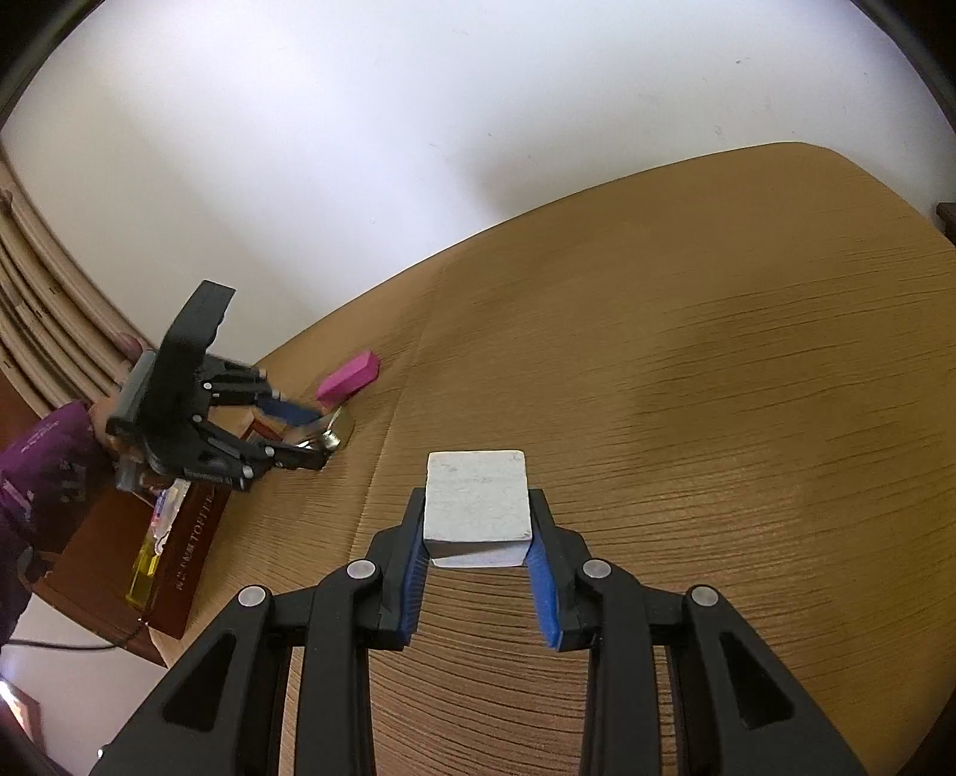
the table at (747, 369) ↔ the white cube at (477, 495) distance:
14.1 cm
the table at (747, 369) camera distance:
14.0 cm
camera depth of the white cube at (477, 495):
10.5 cm
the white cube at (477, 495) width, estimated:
3.0 cm
